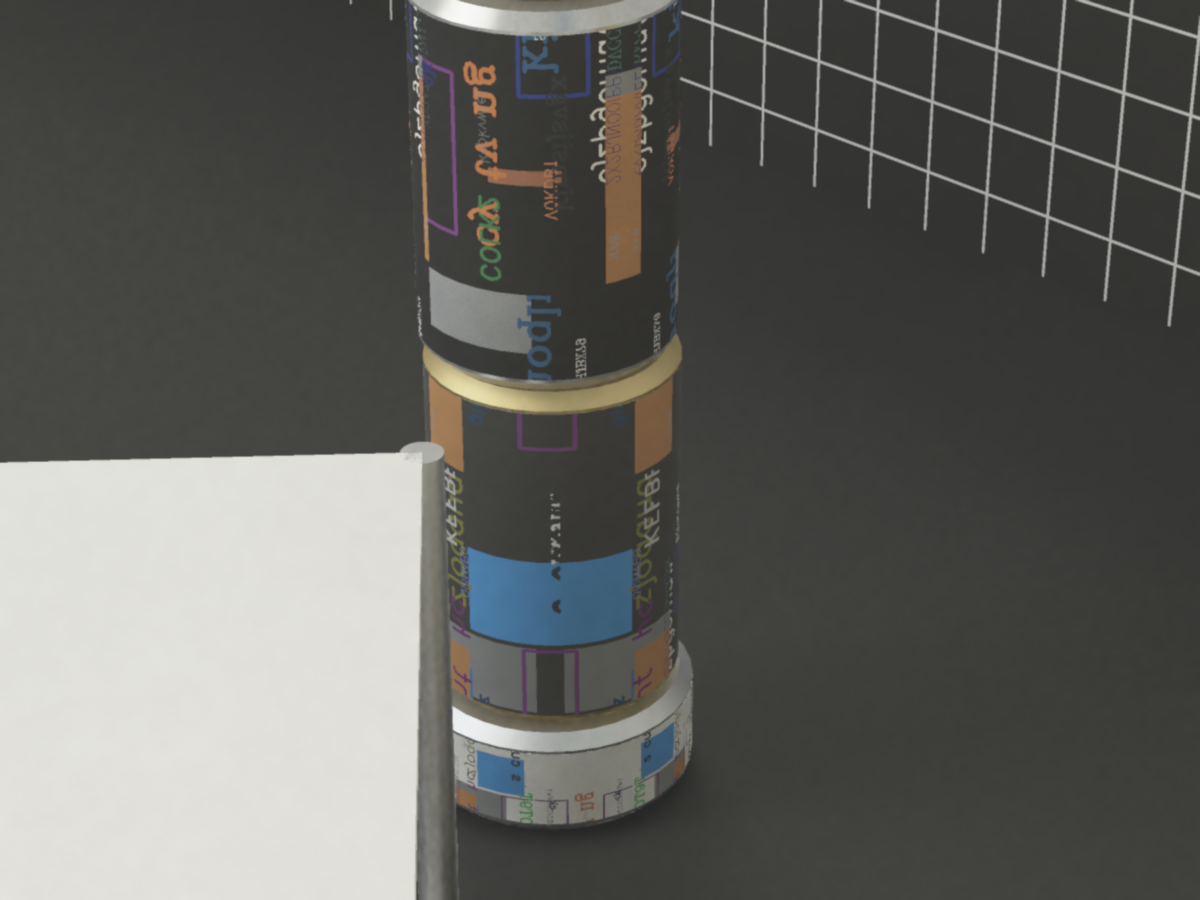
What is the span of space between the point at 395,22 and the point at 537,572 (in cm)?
67.7

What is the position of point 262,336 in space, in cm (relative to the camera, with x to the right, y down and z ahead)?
(-13.3, -4.5, 115.0)

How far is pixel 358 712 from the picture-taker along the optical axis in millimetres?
573

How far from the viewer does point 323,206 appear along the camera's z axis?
1.258 meters

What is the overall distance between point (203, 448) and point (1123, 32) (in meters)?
0.386

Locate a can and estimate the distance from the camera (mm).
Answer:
(561, 537), 819 mm

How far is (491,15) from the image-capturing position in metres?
0.750

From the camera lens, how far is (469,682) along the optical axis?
0.855 m

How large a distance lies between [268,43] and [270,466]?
2.616 feet

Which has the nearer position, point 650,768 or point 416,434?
point 650,768

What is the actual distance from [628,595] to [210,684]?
269mm

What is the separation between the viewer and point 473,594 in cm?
83.8

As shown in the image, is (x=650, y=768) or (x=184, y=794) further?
(x=650, y=768)

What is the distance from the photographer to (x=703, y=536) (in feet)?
3.330

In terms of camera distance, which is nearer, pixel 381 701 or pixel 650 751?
pixel 381 701

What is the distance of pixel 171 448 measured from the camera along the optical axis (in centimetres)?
107.1

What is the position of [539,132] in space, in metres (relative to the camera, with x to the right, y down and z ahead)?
(-0.016, -0.083, 0.760)

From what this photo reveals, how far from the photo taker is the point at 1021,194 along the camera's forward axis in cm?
118.8
